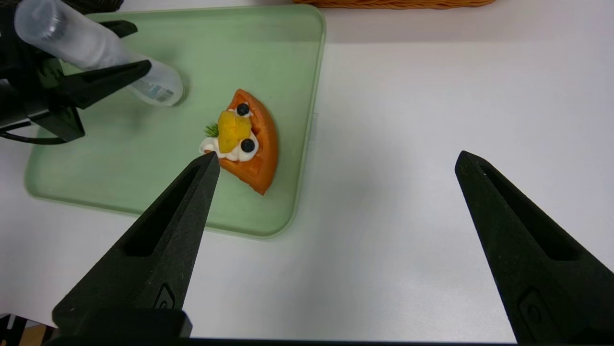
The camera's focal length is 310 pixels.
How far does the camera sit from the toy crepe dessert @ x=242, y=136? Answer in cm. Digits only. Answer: 29.5
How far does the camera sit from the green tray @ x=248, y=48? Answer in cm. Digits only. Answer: 38.0
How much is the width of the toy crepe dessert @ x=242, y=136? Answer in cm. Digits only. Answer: 7.0
